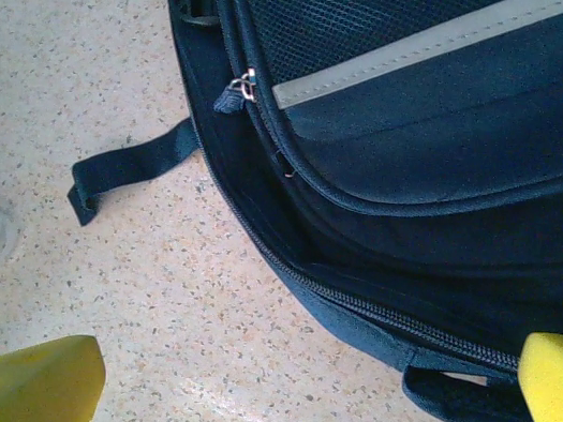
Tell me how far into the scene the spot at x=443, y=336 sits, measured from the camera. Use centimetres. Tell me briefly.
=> The camera is 14.6 cm from the spot at x=443, y=336.
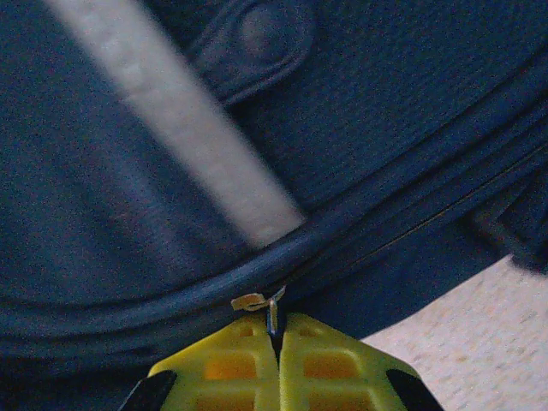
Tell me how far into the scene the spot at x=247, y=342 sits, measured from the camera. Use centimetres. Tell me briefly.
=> The camera is 7.4 cm from the spot at x=247, y=342.
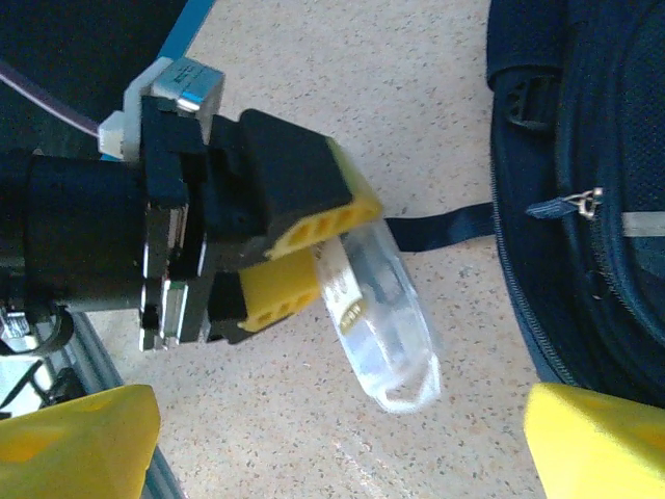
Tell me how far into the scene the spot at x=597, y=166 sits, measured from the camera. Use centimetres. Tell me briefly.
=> The camera is 16.5 cm from the spot at x=597, y=166.
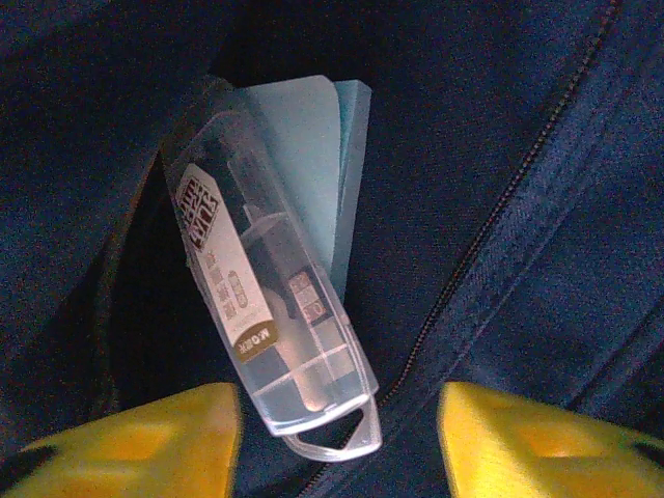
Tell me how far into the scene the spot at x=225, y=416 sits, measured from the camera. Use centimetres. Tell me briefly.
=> The camera is 8.2 cm from the spot at x=225, y=416.
